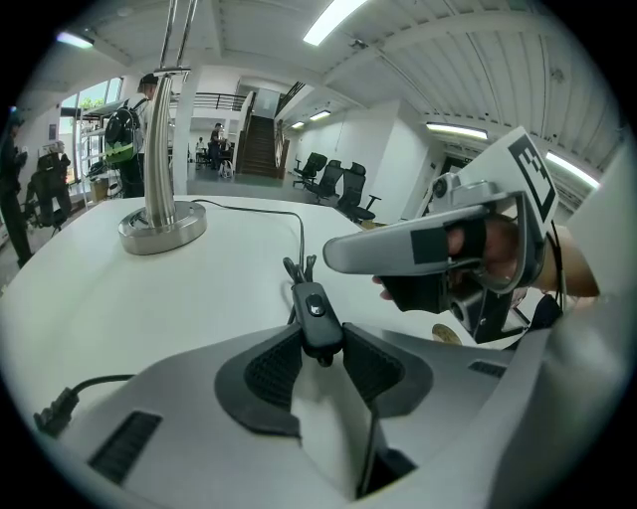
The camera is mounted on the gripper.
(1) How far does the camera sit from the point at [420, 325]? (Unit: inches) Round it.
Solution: 6 inches
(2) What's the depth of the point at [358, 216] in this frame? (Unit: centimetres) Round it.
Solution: 232 centimetres
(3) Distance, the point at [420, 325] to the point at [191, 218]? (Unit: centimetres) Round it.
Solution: 37 centimetres
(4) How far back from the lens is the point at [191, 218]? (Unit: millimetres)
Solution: 191 millimetres
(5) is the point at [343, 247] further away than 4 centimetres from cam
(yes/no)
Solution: yes
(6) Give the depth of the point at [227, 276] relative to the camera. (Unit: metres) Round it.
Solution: 0.16 metres
